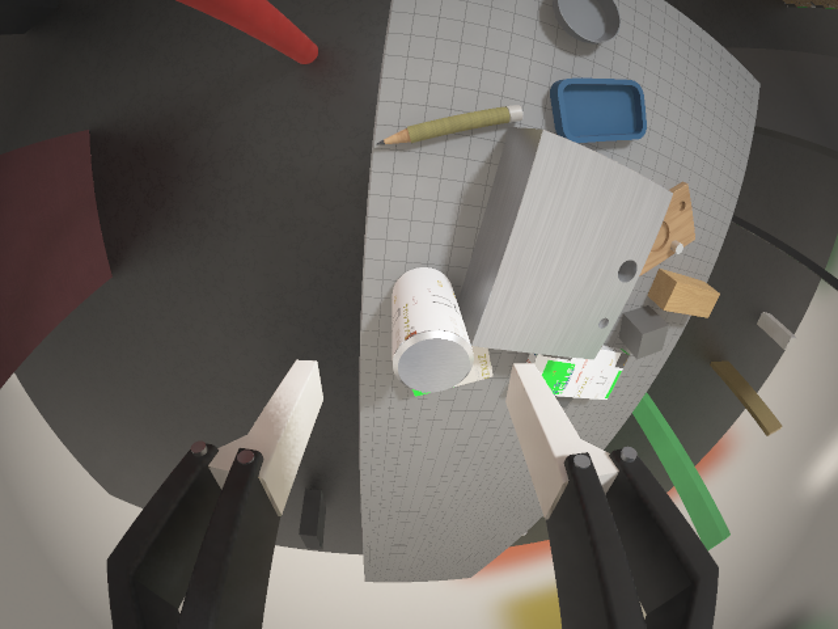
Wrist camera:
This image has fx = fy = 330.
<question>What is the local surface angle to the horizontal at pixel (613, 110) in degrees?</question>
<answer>approximately 0 deg</answer>
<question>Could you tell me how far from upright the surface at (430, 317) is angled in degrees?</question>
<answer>approximately 0 deg</answer>
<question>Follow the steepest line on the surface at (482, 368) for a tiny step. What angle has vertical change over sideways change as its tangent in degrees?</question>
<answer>approximately 0 deg</answer>
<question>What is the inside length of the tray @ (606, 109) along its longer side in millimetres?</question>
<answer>approximately 97 millimetres</answer>
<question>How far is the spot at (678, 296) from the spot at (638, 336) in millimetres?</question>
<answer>approximately 81 millimetres</answer>
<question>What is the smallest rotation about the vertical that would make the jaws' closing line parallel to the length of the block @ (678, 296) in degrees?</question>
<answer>approximately 7 deg</answer>
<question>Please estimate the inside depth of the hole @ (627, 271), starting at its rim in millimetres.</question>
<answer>approximately 23 millimetres</answer>
